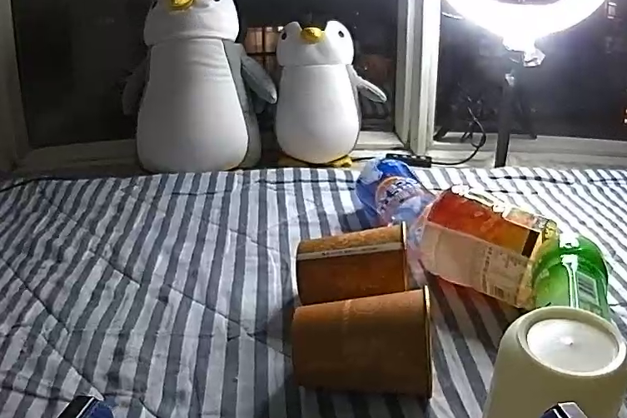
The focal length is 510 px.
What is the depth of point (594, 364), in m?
0.22
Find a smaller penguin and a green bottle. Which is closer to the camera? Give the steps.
Smaller penguin: pixel (316, 119), depth: about 70.4 cm
Green bottle: pixel (571, 273), depth: about 35.9 cm
Compare the depths: 35.9 < 70.4
Closer to the camera: green bottle
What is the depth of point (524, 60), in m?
0.69
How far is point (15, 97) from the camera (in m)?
0.76
